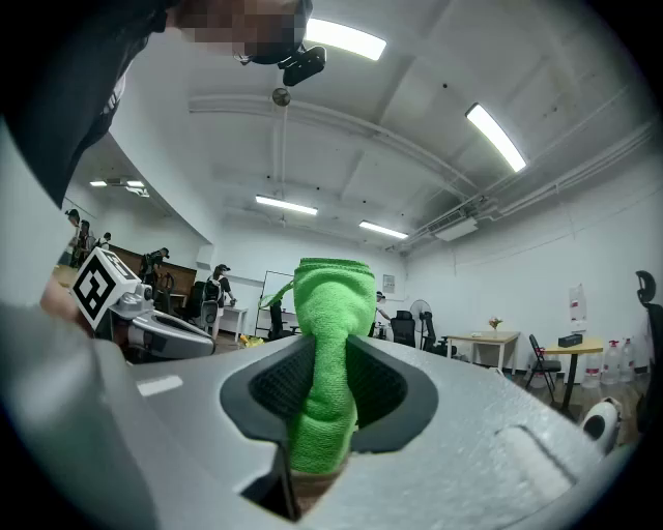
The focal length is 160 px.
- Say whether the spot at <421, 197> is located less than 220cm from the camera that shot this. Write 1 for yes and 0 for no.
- 0
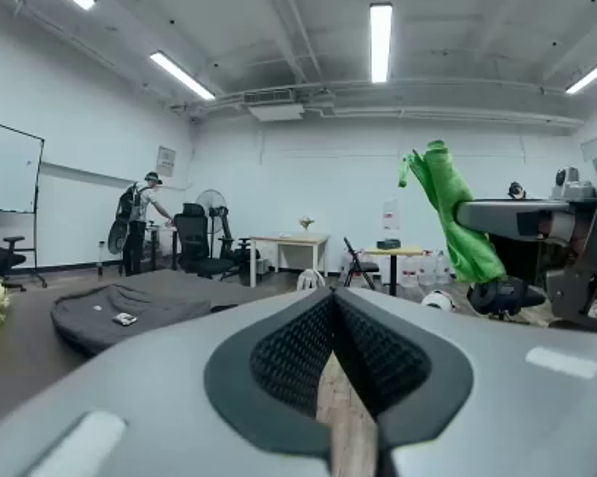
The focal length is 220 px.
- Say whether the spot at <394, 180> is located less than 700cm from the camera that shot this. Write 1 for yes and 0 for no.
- 1
